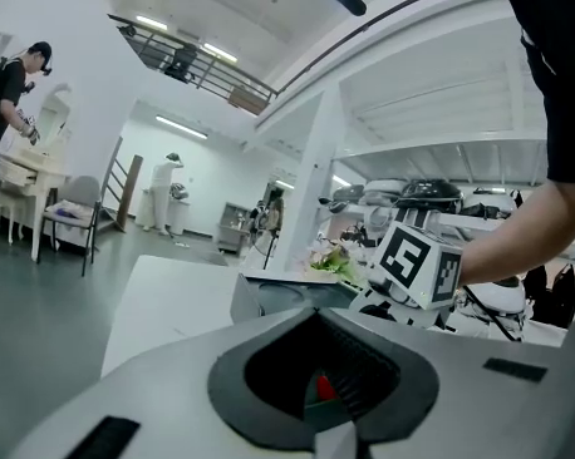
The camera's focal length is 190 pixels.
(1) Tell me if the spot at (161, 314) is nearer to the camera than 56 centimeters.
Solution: yes
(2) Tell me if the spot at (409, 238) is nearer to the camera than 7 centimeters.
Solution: no
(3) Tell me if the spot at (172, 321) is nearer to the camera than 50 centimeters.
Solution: yes
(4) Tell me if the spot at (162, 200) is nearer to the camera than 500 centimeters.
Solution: yes
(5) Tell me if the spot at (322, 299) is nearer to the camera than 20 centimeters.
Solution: no
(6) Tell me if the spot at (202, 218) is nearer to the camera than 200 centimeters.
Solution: no
